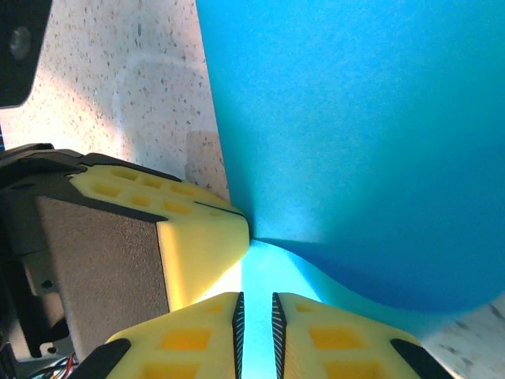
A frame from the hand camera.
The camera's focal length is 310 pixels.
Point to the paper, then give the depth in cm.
(x=355, y=134), 9 cm
